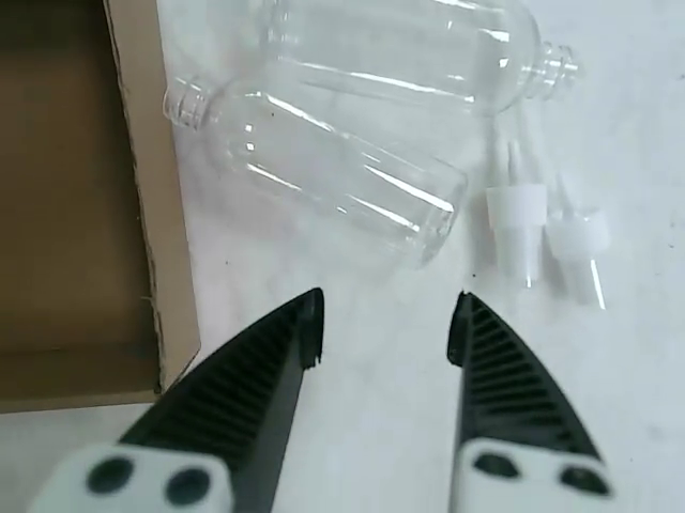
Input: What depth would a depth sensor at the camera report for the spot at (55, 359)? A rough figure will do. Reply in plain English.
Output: Depth: 205 millimetres.
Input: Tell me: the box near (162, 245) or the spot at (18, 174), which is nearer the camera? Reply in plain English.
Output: The box near (162, 245) is in front.
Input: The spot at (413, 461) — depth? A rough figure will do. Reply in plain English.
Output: Roughly 223 millimetres.
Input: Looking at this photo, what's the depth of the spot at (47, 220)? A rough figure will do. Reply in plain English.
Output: Somewhere near 206 millimetres.
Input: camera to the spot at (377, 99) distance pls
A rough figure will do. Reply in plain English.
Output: I'd estimate 199 millimetres.
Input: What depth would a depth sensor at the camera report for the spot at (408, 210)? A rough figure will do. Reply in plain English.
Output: About 205 millimetres from the camera.
